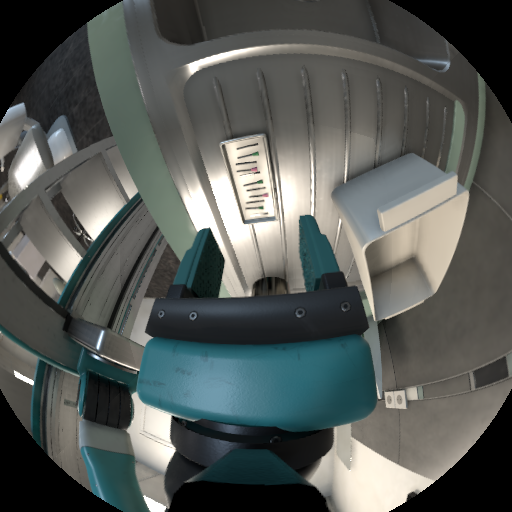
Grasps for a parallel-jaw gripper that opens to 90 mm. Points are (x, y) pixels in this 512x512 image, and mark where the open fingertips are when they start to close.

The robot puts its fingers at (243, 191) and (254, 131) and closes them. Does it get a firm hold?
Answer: No

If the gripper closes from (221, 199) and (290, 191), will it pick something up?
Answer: Yes

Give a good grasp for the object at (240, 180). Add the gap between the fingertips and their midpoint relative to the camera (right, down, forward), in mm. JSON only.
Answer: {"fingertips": [[223, 187], [282, 177]], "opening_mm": 73, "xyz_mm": [-4, -89, 197]}

